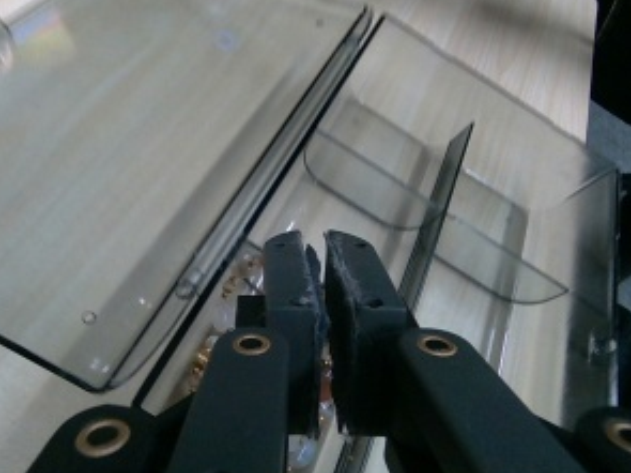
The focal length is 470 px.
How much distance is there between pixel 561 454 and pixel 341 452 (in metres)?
0.111

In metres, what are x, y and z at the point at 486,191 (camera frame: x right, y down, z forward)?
(0.085, -0.023, 0.243)

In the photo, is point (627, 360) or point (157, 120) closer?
point (157, 120)

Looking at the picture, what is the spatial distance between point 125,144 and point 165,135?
17 mm

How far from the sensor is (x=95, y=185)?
16.0cm

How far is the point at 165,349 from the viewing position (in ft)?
0.475

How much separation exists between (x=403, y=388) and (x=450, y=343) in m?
0.010

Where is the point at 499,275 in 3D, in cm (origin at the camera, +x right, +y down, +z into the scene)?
(8.1, 1.7, 21.5)

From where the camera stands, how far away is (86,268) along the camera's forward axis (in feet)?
0.479

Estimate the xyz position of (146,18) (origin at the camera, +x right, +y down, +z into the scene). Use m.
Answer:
(-0.078, -0.100, 0.208)

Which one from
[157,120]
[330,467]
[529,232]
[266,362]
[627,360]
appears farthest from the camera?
[627,360]

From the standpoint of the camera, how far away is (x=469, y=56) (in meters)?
0.298

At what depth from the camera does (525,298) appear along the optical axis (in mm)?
218

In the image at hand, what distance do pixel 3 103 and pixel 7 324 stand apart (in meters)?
0.084

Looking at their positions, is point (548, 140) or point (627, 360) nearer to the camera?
point (548, 140)

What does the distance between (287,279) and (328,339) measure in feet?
0.049

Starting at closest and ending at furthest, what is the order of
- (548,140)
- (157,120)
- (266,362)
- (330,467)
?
(266,362), (330,467), (157,120), (548,140)

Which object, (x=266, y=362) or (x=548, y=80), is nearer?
(x=266, y=362)

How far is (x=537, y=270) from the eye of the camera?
218 millimetres

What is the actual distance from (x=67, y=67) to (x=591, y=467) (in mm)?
203

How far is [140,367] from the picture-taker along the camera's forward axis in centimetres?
13.9

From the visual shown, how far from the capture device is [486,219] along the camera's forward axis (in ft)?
0.766

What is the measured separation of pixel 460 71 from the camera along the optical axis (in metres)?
0.208
